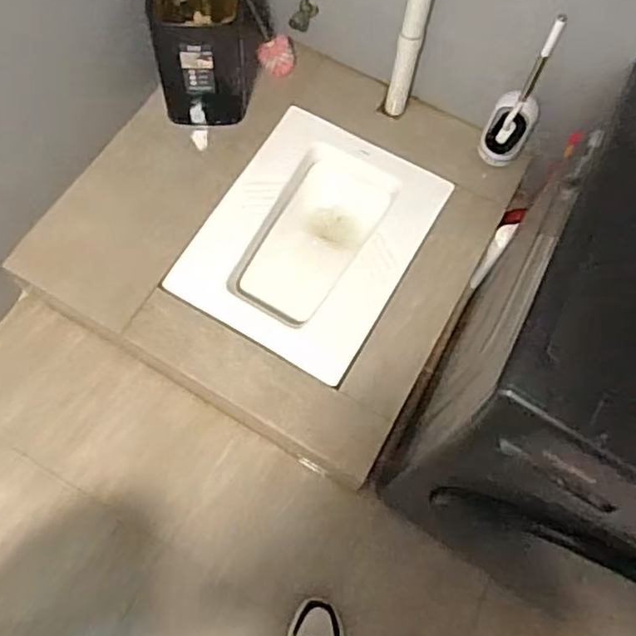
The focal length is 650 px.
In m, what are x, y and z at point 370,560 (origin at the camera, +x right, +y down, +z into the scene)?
(0.104, 0.476, 1.361)

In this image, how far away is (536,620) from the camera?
1.37 m

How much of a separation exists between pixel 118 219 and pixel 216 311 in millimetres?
357

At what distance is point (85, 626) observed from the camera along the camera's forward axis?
1356 millimetres

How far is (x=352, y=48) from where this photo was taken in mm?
1636

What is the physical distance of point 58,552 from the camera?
4.534 feet

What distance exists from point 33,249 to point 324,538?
89.3cm

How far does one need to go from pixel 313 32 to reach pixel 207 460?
110.1 centimetres

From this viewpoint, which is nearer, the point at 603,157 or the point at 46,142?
the point at 603,157

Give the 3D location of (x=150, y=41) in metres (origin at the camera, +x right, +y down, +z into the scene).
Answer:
(-0.387, -0.639, 1.438)

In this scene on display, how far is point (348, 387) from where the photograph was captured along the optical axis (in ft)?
4.50

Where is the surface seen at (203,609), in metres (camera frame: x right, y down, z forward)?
(-0.229, 0.573, 1.370)

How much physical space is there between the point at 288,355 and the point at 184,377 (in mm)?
221

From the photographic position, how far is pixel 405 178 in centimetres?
158.1

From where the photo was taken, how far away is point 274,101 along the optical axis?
1697 millimetres

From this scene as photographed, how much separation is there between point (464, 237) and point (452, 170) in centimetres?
27.9

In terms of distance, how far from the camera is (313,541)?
4.510ft

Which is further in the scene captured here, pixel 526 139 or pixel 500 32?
pixel 526 139

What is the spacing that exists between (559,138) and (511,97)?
0.517 ft

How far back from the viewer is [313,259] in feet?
4.99

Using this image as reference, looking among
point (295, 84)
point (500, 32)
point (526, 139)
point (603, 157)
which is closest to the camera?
point (603, 157)

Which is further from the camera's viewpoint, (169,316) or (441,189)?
(441,189)

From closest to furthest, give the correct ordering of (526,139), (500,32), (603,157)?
(603,157) < (500,32) < (526,139)
